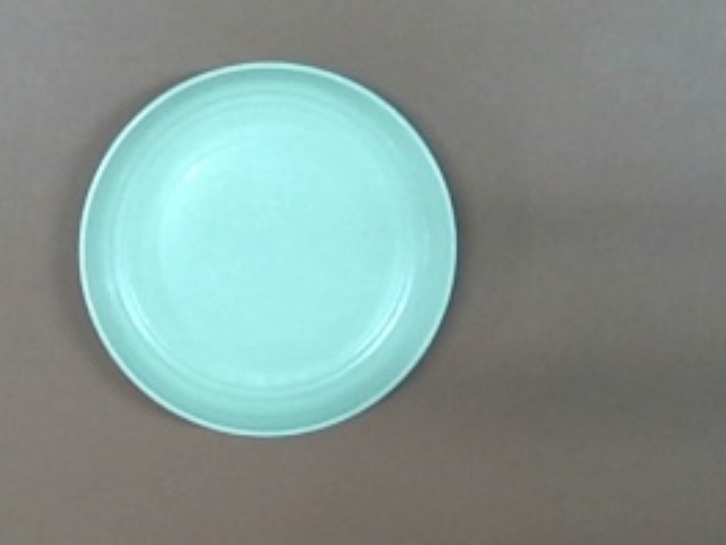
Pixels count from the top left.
Q1. Based on this photo, what's the distance between the spot at pixel x=598, y=34 and the green plate at pixel x=270, y=249, in millimetres?
A1. About 209 millimetres.

Q2. Estimate the distance from the camera to the green plate at pixel x=270, y=249. I need it in millimetres.
A2. About 586 millimetres.

Q3. Could you estimate how far the spot at pixel x=369, y=100 is from the camera, in millimetres?
A3. About 563 millimetres.

Q4. Where along the depth axis is the spot at pixel x=17, y=28, counting from the camera, in millimetres?
A4. About 551 millimetres.

Q5. What depth would a depth sensor at the camera report for the spot at pixel x=328, y=12, in millimetres?
A5. About 574 millimetres.

Q6. Give me the depth of the spot at pixel x=42, y=518. I need it in millimetres.
A6. About 595 millimetres.

Q7. Compute the norm of the vector from the spot at pixel x=369, y=100 to the spot at pixel x=328, y=12. I need it in millimetres.
A7. About 54 millimetres.

